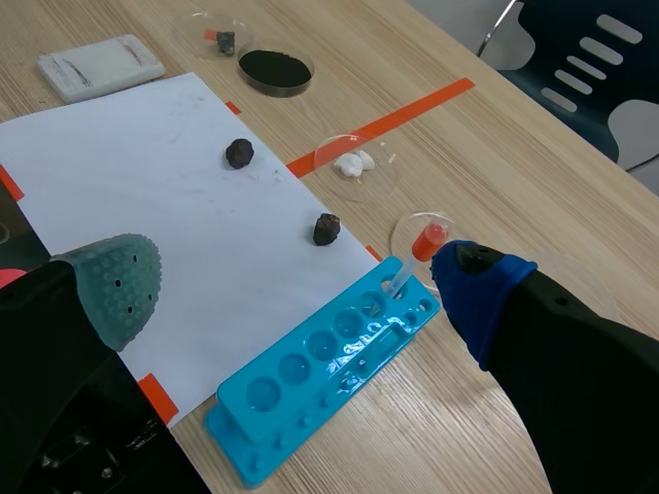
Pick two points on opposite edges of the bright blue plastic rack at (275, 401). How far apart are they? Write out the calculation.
Physical span ≈ 14.1 cm
Opposite edges: (224, 450), (384, 297)
Apparent span = √((384 − 224)² + (450 − 297)²) = 221 px
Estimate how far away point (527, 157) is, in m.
0.51
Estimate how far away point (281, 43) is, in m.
0.51
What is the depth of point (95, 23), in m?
0.45
